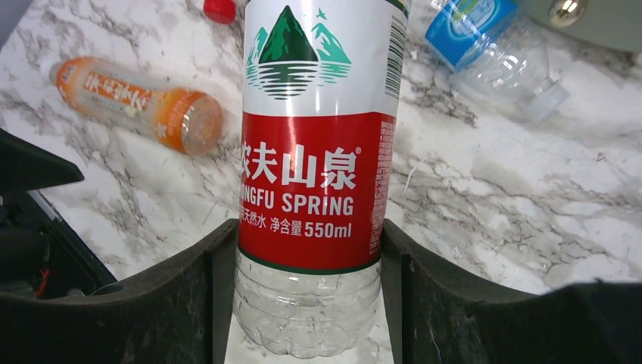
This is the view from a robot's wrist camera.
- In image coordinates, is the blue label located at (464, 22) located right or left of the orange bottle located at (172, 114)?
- right
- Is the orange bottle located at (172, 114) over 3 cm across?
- yes
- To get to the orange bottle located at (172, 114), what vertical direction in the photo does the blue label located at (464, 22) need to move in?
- down
